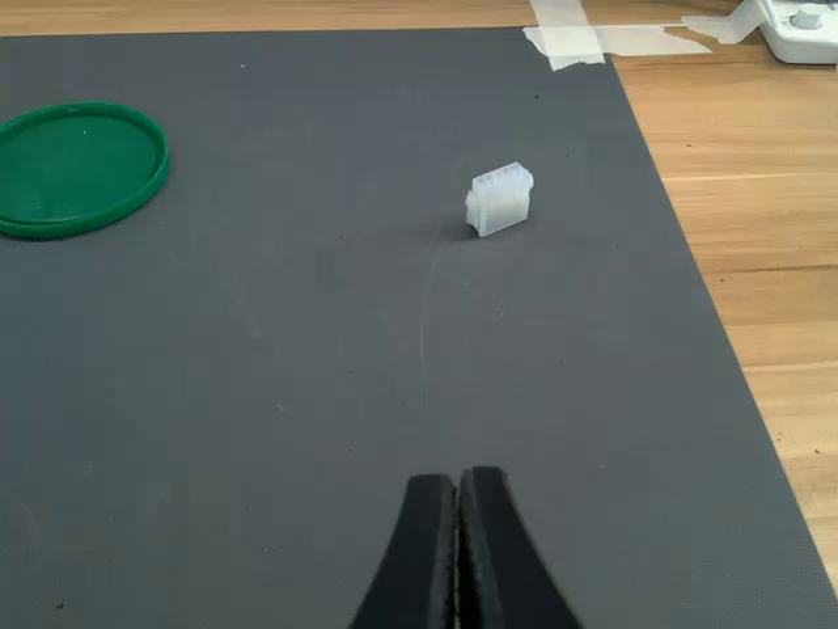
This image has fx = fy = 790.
<question>From the round green lid at column 83, row 164, how far is the white terminal at column 499, row 195?</question>
<answer>18.6 cm</answer>
<question>Any idea how wide the white terminal at column 499, row 195 is?</question>
<answer>2.9 cm</answer>
<question>The white terminal at column 499, row 195 — depth?</question>
<answer>32.7 cm</answer>
